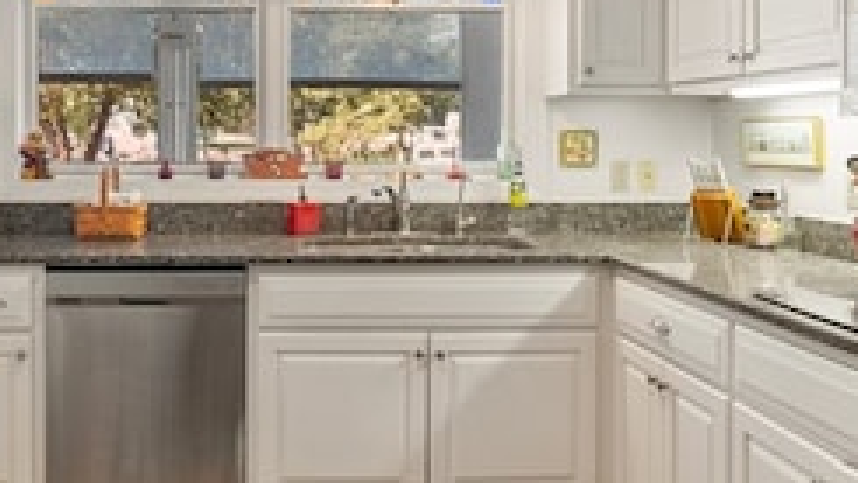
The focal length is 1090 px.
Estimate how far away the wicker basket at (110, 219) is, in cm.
376.8
